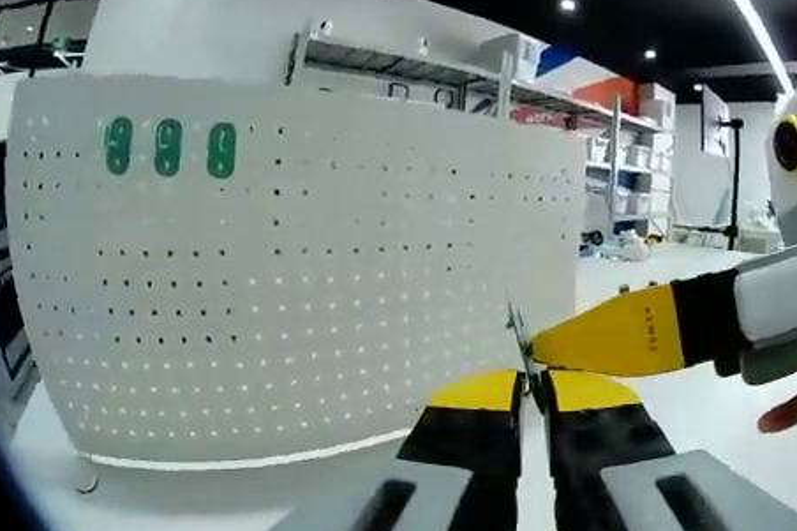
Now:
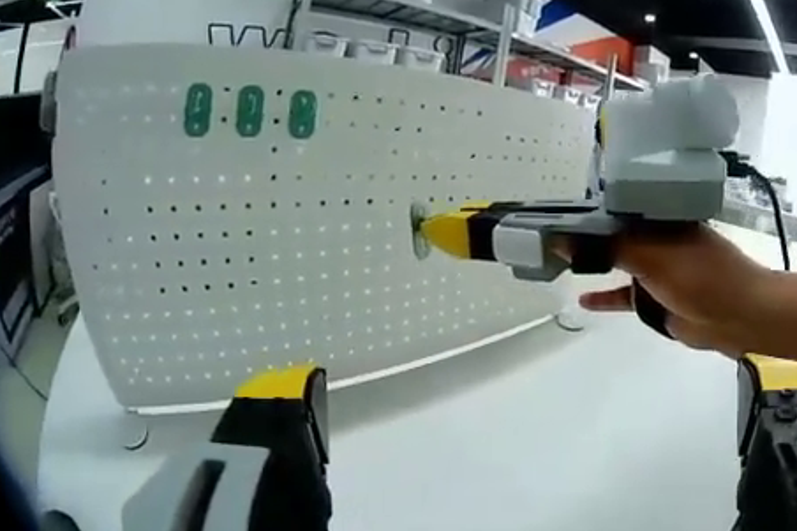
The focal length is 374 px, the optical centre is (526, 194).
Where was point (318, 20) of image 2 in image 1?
[316, 76]
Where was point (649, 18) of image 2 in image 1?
[650, 54]
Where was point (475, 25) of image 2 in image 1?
[473, 74]
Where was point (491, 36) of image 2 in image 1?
[490, 85]
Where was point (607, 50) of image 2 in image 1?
[611, 91]
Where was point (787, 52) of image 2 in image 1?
[790, 70]
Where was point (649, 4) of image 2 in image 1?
[648, 39]
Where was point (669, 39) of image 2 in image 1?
[671, 74]
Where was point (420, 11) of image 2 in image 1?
[418, 63]
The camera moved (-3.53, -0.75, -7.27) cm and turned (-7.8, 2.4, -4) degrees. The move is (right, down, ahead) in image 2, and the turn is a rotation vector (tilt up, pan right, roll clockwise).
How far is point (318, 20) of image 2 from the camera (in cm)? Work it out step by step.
In image 1: (316, 76)
Lens distortion: too large to triangulate
Depth by eye: about 214.6 cm
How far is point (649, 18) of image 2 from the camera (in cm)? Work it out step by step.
In image 1: (650, 54)
Lens distortion: too large to triangulate
Depth by eye: about 443.3 cm
